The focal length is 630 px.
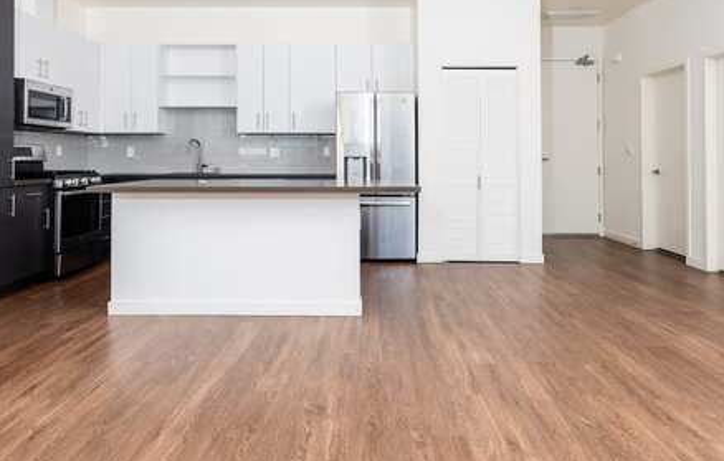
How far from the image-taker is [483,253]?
21.2ft

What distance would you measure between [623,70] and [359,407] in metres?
6.55

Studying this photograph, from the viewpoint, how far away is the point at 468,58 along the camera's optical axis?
249 inches

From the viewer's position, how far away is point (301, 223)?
412 cm

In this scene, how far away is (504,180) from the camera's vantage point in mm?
6424

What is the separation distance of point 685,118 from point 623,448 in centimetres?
507

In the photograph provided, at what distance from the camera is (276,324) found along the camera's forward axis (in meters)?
3.88

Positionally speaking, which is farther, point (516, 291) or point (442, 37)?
point (442, 37)

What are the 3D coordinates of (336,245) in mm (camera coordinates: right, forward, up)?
(-173, 4140, -94)

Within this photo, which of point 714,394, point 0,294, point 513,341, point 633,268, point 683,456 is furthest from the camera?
point 633,268

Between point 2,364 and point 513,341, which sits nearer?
point 2,364

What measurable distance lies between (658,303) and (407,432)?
2984 mm

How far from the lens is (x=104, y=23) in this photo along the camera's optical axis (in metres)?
6.98

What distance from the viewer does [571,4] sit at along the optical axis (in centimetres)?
709

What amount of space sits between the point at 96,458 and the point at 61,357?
50.6 inches

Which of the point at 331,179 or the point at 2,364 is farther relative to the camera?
the point at 331,179

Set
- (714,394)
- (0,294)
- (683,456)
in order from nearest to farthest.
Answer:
(683,456), (714,394), (0,294)

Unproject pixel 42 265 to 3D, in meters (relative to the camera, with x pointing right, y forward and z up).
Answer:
(-2.66, 5.09, -0.29)

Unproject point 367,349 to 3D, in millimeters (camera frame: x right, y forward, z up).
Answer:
(25, 3390, -627)

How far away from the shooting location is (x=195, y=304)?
411 cm

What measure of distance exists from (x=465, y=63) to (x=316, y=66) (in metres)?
1.59

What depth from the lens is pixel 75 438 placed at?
220 cm

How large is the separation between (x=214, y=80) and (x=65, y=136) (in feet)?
5.63
